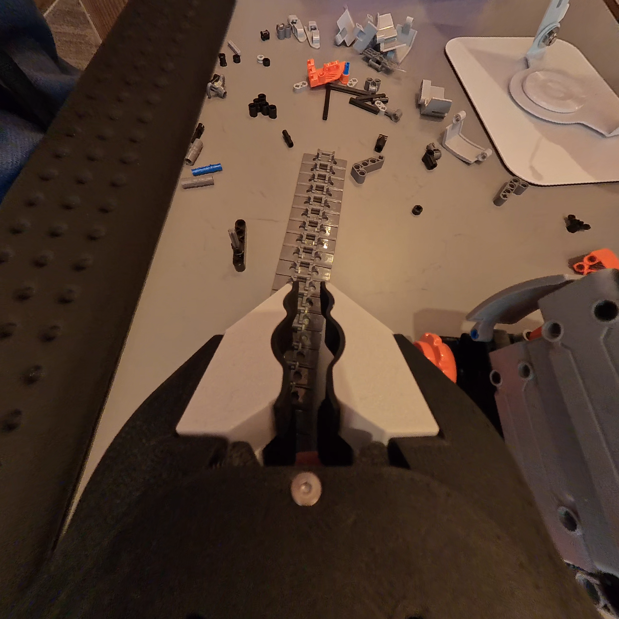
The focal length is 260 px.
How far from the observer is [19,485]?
11.7 cm

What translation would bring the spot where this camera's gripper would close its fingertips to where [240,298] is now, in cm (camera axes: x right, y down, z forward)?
(-4.8, 0.7, 2.5)

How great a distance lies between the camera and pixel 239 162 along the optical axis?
0.725 ft

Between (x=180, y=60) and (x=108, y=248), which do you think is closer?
(x=108, y=248)

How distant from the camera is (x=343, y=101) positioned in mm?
258

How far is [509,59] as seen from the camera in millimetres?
295

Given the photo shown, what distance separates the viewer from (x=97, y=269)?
0.512 ft

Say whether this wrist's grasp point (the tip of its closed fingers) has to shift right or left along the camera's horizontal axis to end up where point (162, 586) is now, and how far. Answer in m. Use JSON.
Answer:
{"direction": "left", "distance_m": 0.022}

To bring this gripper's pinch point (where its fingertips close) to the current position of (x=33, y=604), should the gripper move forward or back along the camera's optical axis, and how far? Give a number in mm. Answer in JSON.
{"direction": "back", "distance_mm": 113}

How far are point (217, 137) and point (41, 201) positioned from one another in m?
0.14

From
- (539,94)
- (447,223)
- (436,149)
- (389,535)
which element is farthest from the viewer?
(539,94)

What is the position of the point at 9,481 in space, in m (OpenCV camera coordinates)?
(-0.135, 0.077, 0.116)

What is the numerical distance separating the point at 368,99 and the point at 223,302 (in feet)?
0.81

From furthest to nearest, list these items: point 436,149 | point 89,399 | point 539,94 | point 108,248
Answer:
point 539,94 > point 436,149 > point 108,248 > point 89,399

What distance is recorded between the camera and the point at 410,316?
7.07 inches

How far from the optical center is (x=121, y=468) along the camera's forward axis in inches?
2.19

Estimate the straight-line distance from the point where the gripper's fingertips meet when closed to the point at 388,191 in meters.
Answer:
0.13

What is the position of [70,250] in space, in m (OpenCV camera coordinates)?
(-0.146, -0.036, 0.159)

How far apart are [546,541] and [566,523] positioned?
6.3 centimetres

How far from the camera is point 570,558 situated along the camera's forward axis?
83mm

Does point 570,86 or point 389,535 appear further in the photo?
point 570,86

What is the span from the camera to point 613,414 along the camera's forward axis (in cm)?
6.9

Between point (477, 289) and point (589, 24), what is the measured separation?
0.46 m

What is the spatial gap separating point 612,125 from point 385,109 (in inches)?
8.96

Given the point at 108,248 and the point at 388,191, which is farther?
the point at 388,191

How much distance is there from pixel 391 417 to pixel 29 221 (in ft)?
0.78

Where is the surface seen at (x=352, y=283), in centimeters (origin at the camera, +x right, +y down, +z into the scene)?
(3.1, -1.9, 18.6)
